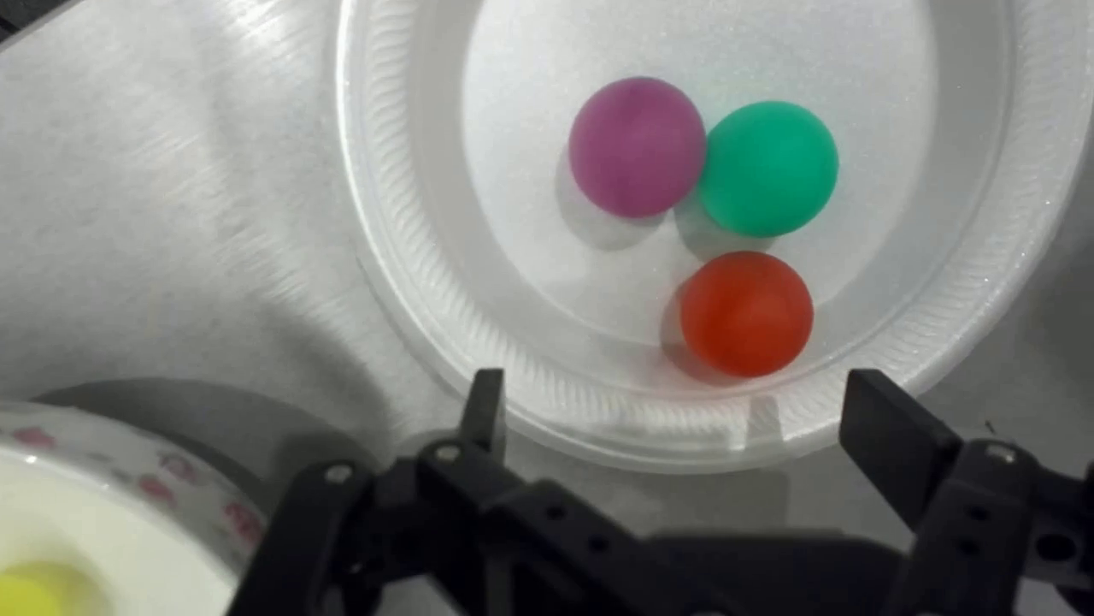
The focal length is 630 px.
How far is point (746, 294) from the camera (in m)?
0.185
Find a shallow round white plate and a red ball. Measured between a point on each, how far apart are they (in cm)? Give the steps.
Shallow round white plate: at (513, 154), depth: about 19.9 cm
Red ball: at (748, 314), depth: about 18.4 cm
Gap in the image plane: about 8.6 cm
Depth gap = 19.9 - 18.4 = 1.5 cm
Total distance = sqrt(gap in the image plane^2 + depth gap^2) = sqrt(8.6^2 + 1.5^2) = 8.7 cm
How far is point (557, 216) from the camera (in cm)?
20.5
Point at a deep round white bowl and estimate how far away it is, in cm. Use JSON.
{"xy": [129, 548], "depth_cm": 20.6}
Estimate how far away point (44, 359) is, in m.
0.202
